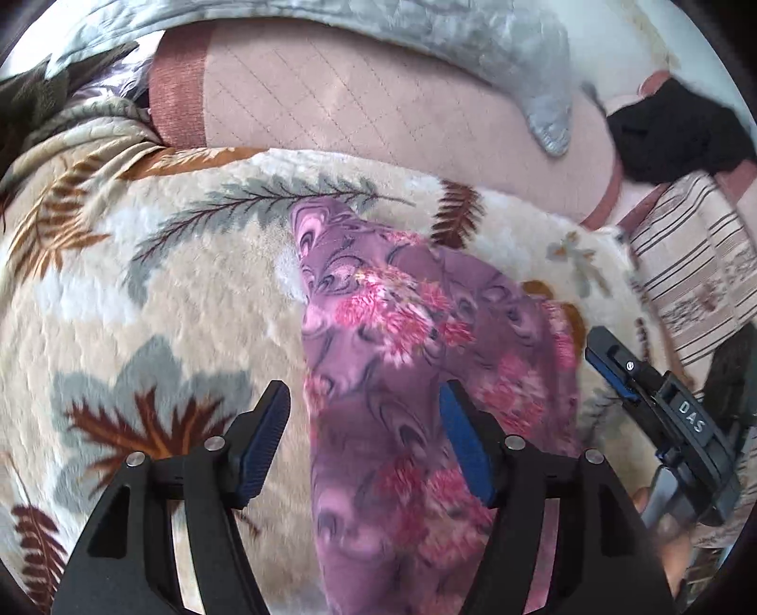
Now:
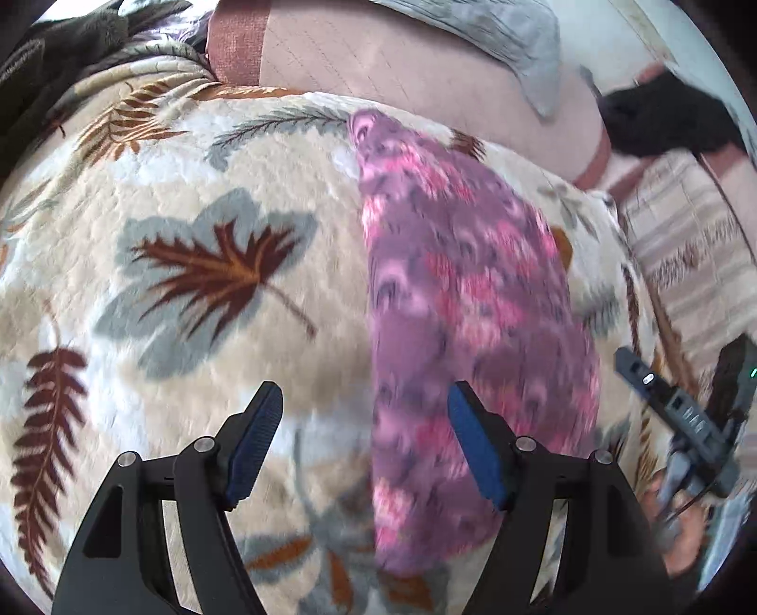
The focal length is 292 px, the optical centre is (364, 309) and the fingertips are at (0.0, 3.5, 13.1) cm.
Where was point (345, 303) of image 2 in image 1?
[290, 496]
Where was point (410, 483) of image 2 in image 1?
out of view
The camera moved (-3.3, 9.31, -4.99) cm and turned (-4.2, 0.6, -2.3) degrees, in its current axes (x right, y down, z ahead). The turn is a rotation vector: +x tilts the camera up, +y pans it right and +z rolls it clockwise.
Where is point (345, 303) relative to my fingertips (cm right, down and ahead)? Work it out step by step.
Same point in image 1: (290, 496)
Lens distortion: too large to triangulate
Depth ≈ 18.4 cm
Right of the camera = (x − centre x) × depth ÷ focal length = (345 − 364) × 18.4 ÷ 292 = -1.2 cm
Down from the camera = (y − centre y) × depth ÷ focal length = (303 − 309) × 18.4 ÷ 292 = -0.4 cm
From the fingertips = (right, down, depth) − fingertips = (-1.2, -0.4, 18.4) − (0.0, 3.5, 13.1) = (-1.2, -3.9, 5.3) cm
Between the fingers? no
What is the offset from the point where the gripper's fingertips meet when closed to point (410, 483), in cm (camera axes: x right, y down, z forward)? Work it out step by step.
Same point in image 1: out of view, so can't triangulate
Depth ≈ 12.1 cm
Right of the camera ≈ 2.2 cm
Down from the camera ≈ 8.4 cm
From the fingertips = (right, down, depth) − fingertips = (2.2, 8.4, 12.1) − (0.0, 3.5, 13.1) = (2.2, 4.9, -1.0) cm
Between the fingers? no
